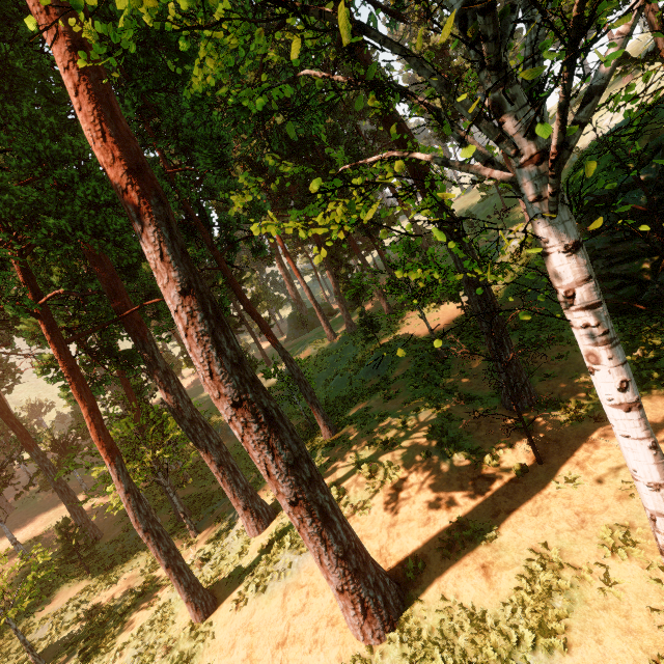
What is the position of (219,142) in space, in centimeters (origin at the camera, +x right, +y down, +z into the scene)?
(-558, -938, 1645)

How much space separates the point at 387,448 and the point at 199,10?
13.9 meters

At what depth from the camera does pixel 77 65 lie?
248 inches

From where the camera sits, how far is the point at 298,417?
28938 millimetres

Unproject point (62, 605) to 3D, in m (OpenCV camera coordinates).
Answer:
(-13.81, 14.02, 17.03)

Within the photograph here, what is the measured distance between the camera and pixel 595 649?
5730mm

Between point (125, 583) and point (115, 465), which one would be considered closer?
point (115, 465)

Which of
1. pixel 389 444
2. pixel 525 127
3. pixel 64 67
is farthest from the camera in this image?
pixel 389 444

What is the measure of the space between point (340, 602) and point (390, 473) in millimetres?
5249

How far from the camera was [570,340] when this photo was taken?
15.1 metres

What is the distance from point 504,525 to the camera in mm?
8773

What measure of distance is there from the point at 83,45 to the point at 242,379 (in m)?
7.17

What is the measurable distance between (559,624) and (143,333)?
1445 cm

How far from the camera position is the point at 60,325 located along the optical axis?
12516mm

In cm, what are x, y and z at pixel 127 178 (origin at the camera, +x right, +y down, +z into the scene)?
(-398, -297, 644)

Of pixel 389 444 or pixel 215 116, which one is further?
pixel 389 444

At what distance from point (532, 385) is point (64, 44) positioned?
686 inches

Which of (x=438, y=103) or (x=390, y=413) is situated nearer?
(x=390, y=413)

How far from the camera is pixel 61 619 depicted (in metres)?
15.8

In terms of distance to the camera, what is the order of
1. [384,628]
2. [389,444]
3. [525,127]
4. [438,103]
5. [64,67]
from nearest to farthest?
1. [525,127]
2. [64,67]
3. [384,628]
4. [389,444]
5. [438,103]

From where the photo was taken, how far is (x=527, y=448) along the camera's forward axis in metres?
11.0

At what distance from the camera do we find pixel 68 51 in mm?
6301

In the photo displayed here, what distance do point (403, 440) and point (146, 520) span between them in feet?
31.8
